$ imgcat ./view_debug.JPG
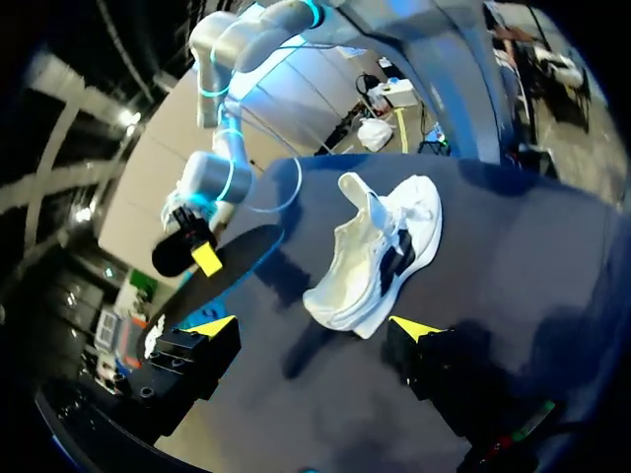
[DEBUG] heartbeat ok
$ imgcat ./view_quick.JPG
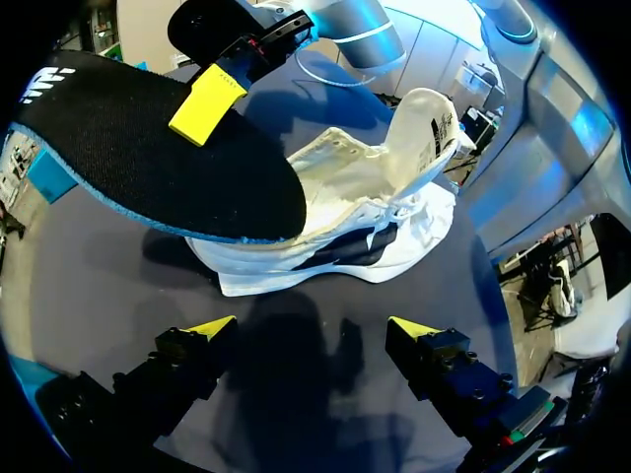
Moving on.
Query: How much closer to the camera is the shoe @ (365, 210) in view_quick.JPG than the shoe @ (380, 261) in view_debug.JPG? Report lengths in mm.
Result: 126 millimetres
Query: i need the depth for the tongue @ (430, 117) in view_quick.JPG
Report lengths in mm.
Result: 104 millimetres
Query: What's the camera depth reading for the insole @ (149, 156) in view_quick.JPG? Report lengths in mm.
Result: 58 millimetres
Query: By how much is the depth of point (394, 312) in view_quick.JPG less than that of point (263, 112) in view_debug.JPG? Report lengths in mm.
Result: 1738 millimetres
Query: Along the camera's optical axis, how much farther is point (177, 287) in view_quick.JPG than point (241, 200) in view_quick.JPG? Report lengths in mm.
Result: 90 millimetres
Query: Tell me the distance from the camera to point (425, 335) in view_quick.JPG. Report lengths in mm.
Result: 74 millimetres
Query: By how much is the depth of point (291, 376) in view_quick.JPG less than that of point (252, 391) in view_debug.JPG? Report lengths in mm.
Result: 217 millimetres
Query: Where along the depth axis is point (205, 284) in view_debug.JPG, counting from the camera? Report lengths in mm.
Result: 201 millimetres
